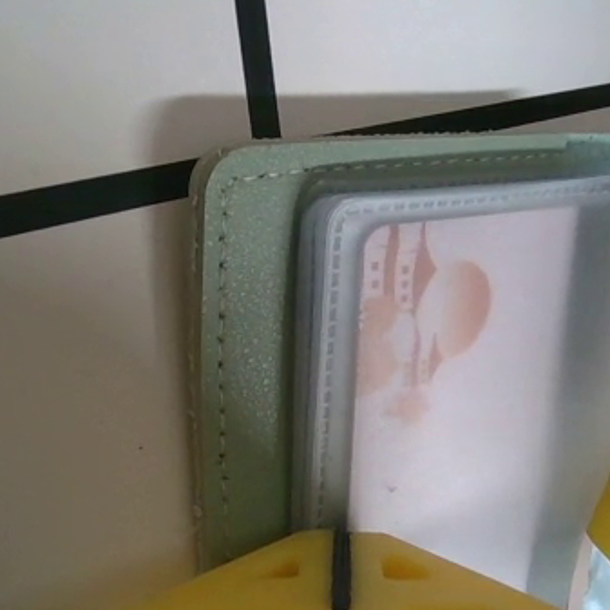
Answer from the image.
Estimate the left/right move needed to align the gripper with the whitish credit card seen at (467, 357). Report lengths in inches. 0.7 inches to the right
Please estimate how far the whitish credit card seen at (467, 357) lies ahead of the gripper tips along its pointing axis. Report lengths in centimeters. 1.5 centimeters
